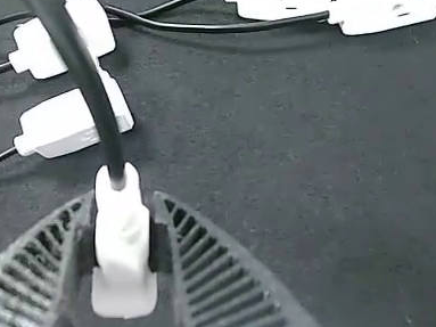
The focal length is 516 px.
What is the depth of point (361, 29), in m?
0.268
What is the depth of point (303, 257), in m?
0.214
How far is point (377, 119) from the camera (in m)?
0.243
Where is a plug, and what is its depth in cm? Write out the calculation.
Location: (119, 267)
Edge pixels: (95, 241), (149, 241)
Span in pixels = 149 - 95 = 54 px
Real span: about 1.3 cm
Distance from the camera = focal length * real span / span in pixels = 516 * 1.3 / 54 = 12.4 cm
